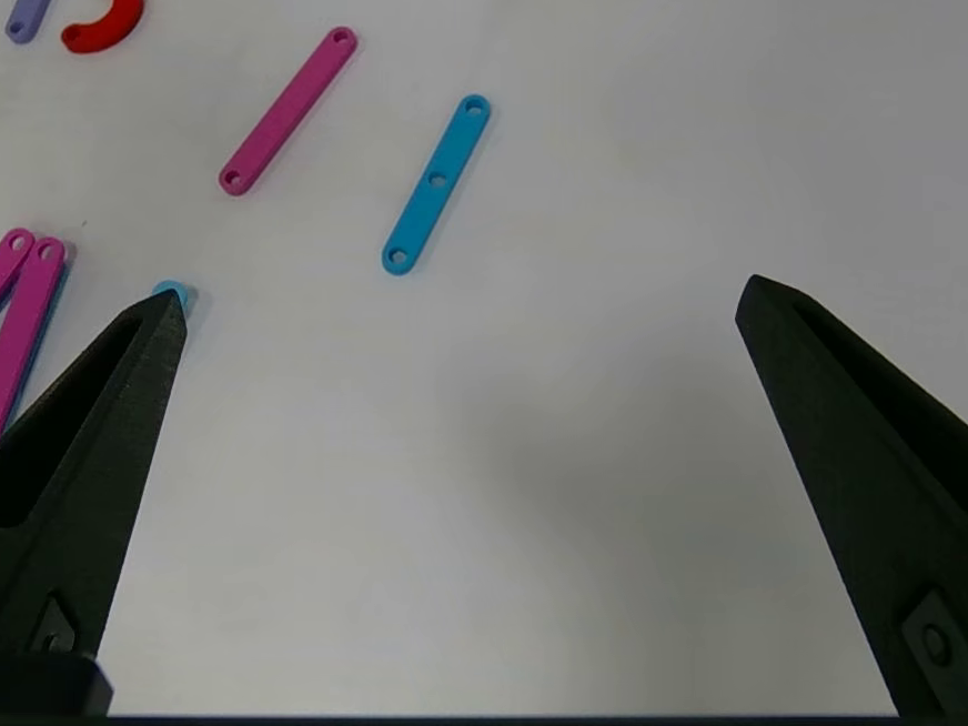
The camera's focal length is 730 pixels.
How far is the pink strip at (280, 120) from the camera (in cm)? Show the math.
Real size: about 12.8 cm
Edges: (226, 191), (351, 30)
Size in the image = sqrt((351 - 226)^2 + (191 - 30)^2) = 204 px
Distance = focal length * real size / size in the image = 730 * 12.8 / 204 = 45.8 cm
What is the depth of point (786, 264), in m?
0.37
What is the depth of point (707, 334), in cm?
36.1
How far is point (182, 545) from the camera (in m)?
0.35
